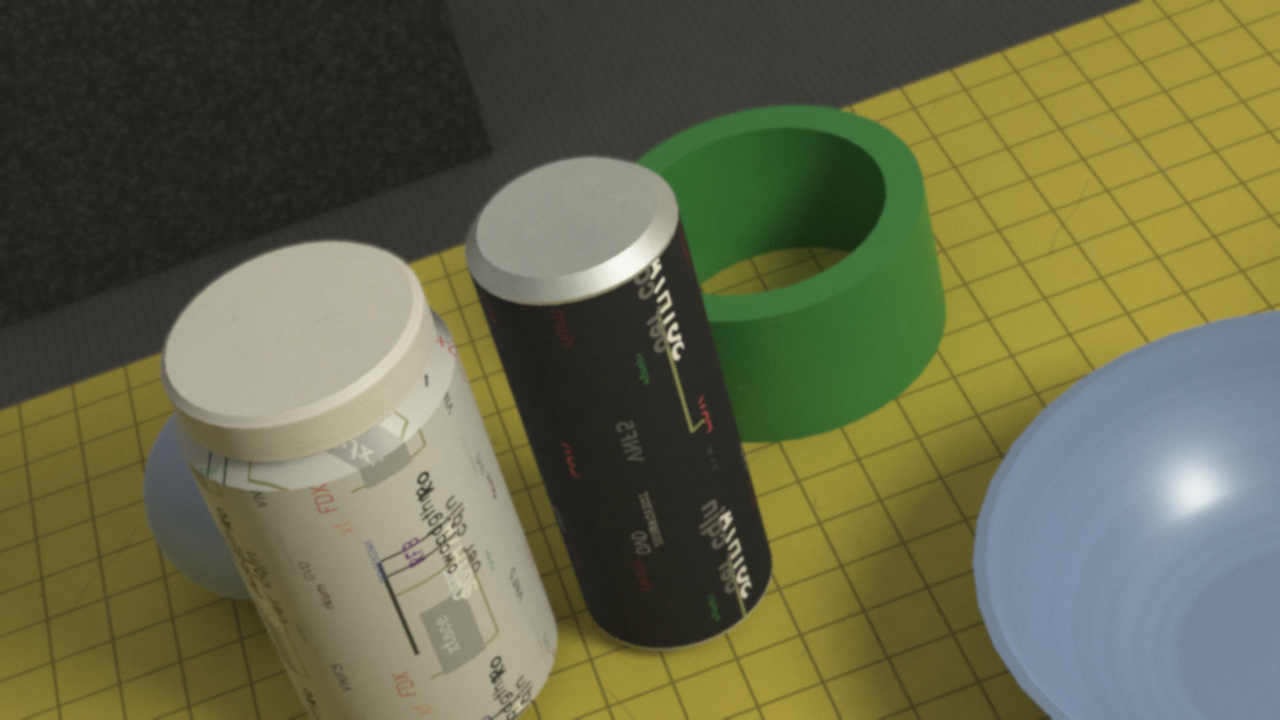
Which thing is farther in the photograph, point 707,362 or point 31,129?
point 31,129

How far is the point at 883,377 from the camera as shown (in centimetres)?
70.8

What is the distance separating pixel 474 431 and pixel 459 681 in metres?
0.068

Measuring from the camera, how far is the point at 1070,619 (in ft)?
2.022

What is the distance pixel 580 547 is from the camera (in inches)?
25.25

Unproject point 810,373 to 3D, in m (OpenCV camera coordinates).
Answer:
(0.048, 0.004, 0.696)

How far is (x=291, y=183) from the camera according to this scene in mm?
2010

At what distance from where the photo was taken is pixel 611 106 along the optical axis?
2063 millimetres

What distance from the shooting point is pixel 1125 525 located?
638 mm

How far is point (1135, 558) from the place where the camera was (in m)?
0.636

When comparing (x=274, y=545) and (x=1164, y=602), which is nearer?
(x=274, y=545)

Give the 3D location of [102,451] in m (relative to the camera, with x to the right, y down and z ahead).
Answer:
(-0.170, 0.029, 0.777)

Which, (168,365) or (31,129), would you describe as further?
(31,129)

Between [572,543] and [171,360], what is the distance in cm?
11.9

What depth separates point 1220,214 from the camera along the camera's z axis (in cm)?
74.3

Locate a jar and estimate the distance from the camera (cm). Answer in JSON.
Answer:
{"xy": [358, 488], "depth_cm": 58.0}

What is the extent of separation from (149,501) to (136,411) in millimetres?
109

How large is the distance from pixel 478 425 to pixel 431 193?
1.430 m
